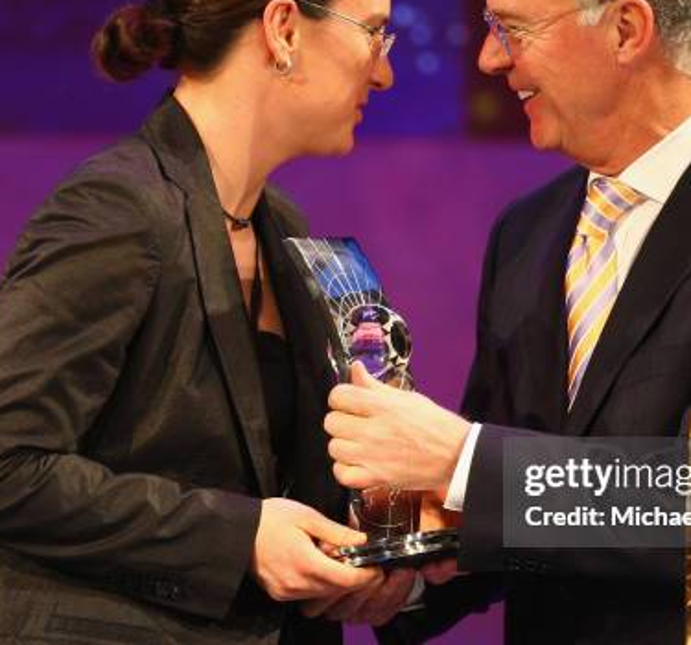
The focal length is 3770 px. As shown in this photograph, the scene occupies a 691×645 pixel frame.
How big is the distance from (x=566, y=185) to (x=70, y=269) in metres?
1.27

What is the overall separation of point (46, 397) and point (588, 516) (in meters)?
0.64

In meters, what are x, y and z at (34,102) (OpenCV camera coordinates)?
(-0.74, -0.52, 8.95)

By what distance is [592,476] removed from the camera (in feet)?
14.2

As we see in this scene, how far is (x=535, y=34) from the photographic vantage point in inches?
200

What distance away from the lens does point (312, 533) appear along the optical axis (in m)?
4.38

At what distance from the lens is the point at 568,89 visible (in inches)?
199

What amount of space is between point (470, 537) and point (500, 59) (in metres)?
0.99

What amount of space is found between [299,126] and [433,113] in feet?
13.1

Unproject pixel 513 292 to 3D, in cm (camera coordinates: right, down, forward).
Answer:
(23, -4, 518)

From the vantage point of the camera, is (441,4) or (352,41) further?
(441,4)

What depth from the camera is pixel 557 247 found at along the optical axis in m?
5.14

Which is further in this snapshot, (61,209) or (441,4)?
(441,4)

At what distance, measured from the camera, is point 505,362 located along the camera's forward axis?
5.08 meters

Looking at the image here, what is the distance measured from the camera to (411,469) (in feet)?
14.5

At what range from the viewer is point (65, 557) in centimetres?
431

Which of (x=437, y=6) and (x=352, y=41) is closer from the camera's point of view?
(x=352, y=41)

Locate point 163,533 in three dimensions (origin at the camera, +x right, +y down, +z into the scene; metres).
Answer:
(-0.21, 0.24, 4.30)

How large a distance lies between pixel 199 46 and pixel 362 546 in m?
0.81

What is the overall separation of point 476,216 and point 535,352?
4057 mm

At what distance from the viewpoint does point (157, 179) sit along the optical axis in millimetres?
4590
